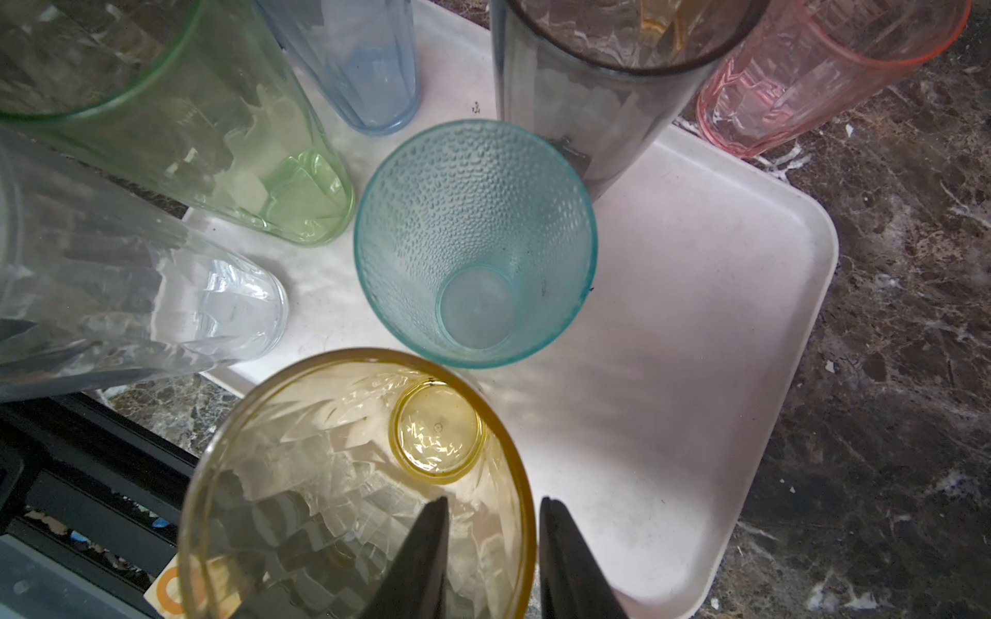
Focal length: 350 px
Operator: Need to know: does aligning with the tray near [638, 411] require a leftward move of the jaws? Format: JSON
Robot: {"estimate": false}
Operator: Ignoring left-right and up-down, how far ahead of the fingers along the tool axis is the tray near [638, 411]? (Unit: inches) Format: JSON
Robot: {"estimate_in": 4.4}
